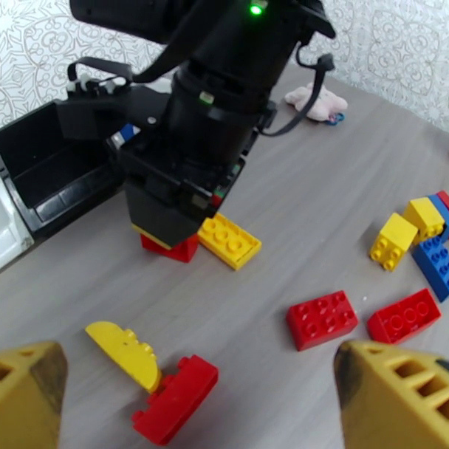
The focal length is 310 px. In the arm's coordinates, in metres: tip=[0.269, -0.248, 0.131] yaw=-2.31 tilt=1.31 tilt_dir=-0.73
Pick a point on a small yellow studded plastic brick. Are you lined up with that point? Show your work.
Small yellow studded plastic brick: at (231, 244)
Spot straight below the gripper: (206, 418)
Offset right in the image ≈ 0.027 m
Offset up in the image ≈ 0.146 m
Image right, in the arm's axes = (cos(yaw), sin(yaw)) = (cos(-2.31), sin(-2.31)) = (-0.674, -0.739)
Image up, in the arm's axes = (-sin(yaw), cos(yaw)) = (0.739, -0.674)
Move = offset right × image right + offset up × image up = 0.027 × (-0.674, -0.739) + 0.146 × (0.739, -0.674) = (0.090, -0.118) m
Target = tip + move = (0.269, -0.248) + (0.090, -0.118) = (0.359, -0.366) m
Distance to move = √(0.090² + (-0.118)²) = 0.148 m
Lined up (within 0.02 m)? 0.148 ≥ 0.02, so no
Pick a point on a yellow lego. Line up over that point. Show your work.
Yellow lego: at (133, 356)
Spot straight below the gripper: (206, 418)
Offset right in the image ≈ -0.046 m
Offset up in the image ≈ 0.038 m
Image right, in the arm's axes = (cos(yaw), sin(yaw)) = (cos(-2.31), sin(-2.31)) = (-0.674, -0.739)
Image up, in the arm's axes = (-sin(yaw), cos(yaw)) = (0.739, -0.674)
Move = offset right × image right + offset up × image up = -0.046 × (-0.674, -0.739) + 0.038 × (0.739, -0.674) = (0.059, 0.008) m
Target = tip + move = (0.269, -0.248) + (0.059, 0.008) = (0.328, -0.240) m
Distance to move = √(0.059² + 0.008²) = 0.060 m
Lined up before moving (within 0.02 m)? 0.060 ≥ 0.02, so no
